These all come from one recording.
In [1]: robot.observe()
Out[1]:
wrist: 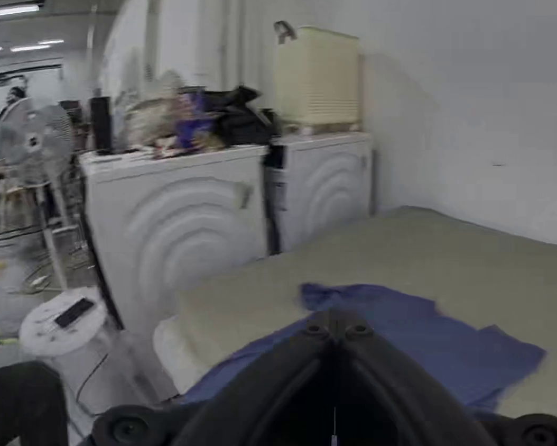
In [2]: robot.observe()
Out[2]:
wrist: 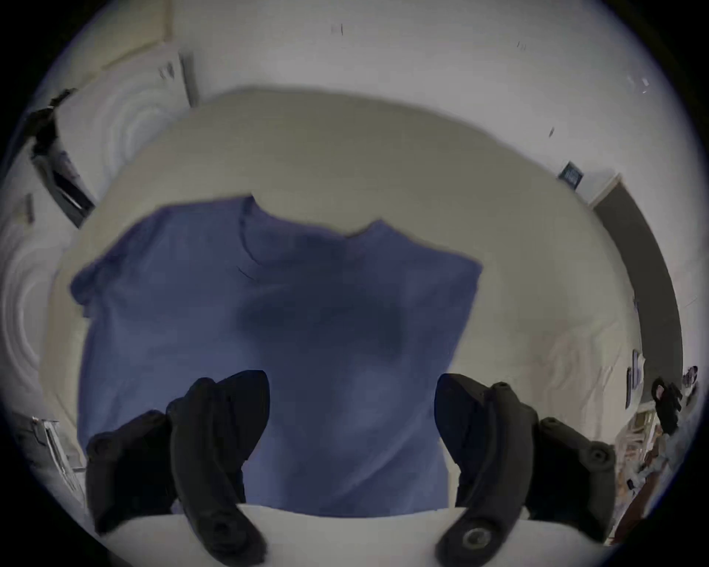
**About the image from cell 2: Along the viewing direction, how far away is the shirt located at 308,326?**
0.180 m.

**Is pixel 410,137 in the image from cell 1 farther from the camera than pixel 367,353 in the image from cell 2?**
Yep.

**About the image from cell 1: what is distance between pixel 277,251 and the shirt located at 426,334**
0.710 m.

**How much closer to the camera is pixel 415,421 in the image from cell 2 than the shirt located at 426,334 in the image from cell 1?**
0.398 m.

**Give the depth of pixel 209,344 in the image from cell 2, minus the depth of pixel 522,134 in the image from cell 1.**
-0.703 m.

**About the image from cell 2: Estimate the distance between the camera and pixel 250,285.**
0.187 m.

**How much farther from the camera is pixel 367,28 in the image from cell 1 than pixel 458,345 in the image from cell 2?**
1.110 m.

